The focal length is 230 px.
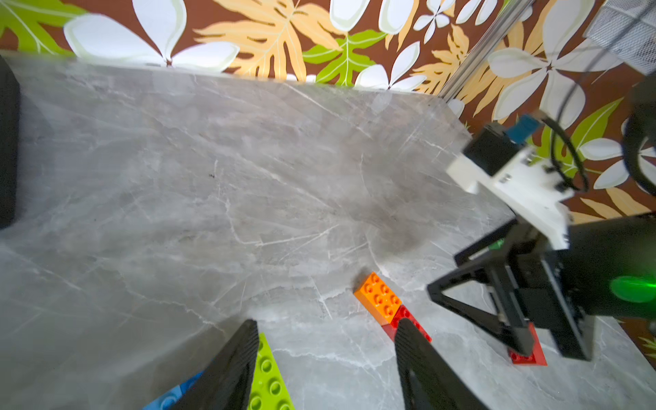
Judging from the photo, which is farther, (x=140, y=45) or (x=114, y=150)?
(x=140, y=45)

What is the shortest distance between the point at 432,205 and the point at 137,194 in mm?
439

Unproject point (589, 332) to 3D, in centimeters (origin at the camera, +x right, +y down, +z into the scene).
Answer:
(16.4, 7.6, 14.3)

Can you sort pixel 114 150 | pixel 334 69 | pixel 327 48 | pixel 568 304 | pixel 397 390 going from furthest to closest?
pixel 334 69 → pixel 327 48 → pixel 114 150 → pixel 397 390 → pixel 568 304

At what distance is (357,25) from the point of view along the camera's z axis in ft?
1.508

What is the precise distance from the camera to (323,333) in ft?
0.823

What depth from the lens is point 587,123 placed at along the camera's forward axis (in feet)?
1.580

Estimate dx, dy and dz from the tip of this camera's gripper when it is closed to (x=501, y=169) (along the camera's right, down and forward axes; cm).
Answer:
(12.8, -7.3, 7.3)

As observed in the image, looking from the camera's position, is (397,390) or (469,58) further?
(469,58)

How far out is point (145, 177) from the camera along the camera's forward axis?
0.267m

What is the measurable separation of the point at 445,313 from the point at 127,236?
0.392 metres

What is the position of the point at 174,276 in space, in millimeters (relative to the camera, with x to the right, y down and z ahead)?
(-151, 70, 229)

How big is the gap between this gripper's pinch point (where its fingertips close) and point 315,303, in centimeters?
17.9

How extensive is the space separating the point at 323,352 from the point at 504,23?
0.788m

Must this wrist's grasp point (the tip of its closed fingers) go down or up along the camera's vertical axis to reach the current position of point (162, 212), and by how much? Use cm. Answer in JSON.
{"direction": "up", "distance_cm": 4.0}

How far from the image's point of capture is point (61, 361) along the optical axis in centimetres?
17.6

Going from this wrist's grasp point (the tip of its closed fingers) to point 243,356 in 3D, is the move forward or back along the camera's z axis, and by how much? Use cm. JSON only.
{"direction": "back", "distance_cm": 1.9}

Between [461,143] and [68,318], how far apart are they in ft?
2.369

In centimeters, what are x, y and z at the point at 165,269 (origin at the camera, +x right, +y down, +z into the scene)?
(-16.0, 6.3, 23.0)

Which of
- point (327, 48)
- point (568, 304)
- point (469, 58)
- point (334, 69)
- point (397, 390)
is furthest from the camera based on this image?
point (469, 58)

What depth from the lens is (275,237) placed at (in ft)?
0.942

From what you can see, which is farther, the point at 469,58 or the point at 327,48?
the point at 469,58

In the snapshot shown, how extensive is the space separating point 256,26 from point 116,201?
33.7 centimetres

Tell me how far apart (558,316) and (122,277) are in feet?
1.112

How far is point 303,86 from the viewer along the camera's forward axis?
469 mm

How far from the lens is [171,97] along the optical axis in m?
0.337

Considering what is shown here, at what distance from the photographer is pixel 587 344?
0.457 feet
